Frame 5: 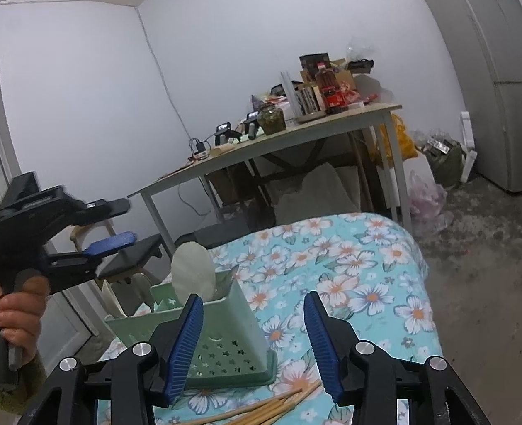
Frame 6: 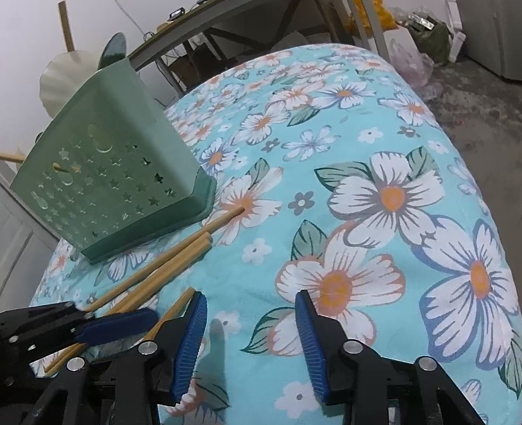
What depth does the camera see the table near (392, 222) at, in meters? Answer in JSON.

{"estimate_m": 0.12}

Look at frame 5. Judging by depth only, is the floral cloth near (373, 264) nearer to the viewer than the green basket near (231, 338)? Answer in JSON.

{"estimate": false}

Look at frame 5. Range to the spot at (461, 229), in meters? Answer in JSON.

{"estimate_m": 1.08}

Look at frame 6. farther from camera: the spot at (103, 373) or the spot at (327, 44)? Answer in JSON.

{"estimate": "spot at (327, 44)"}

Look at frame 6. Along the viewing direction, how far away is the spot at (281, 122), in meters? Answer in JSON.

{"estimate_m": 0.24}

